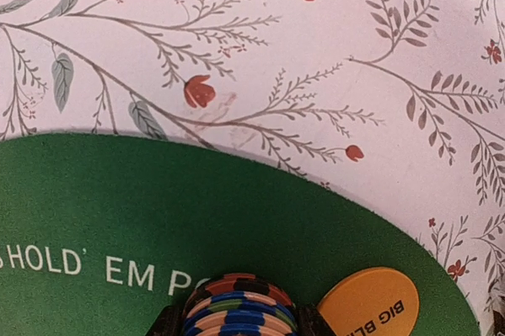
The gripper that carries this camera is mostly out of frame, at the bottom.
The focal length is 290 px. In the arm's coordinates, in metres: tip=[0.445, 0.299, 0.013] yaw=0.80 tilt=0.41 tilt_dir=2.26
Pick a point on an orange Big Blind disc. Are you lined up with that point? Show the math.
Orange Big Blind disc: pixel (371, 309)
Spot straight below the gripper: (240, 316)
Error right in the image ~ 0.050 m
Error up in the image ~ -0.001 m
Image right, in the arm's axes = (cos(yaw), sin(yaw)) = (cos(0.80), sin(0.80)) = (0.697, 0.717)
Image up, in the arm's axes = (-sin(yaw), cos(yaw)) = (-0.717, 0.697)
Move = error right * image right + error up * image up = 0.050 * (0.697, 0.717) + (-0.001) * (-0.717, 0.697) = (0.036, 0.035) m
New position = tip + move = (0.445, 0.299) + (0.036, 0.035) = (0.481, 0.334) m
Distance to move = sqrt(0.036**2 + 0.035**2) = 0.050 m
Lined up (within 0.02 m)? 0.050 >= 0.02, so no
